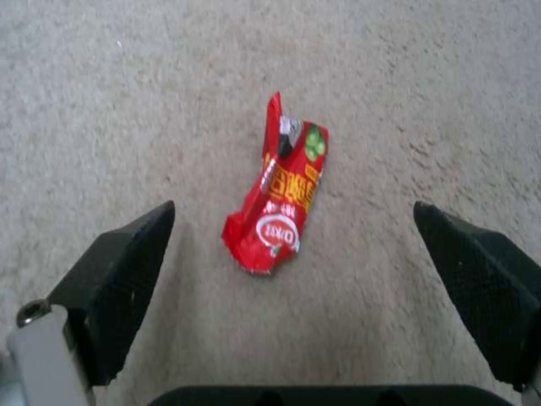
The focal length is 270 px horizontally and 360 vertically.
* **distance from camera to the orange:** Not found.
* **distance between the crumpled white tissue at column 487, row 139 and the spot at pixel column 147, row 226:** Not visible.
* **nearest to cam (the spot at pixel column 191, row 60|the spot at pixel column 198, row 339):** The spot at pixel column 198, row 339.
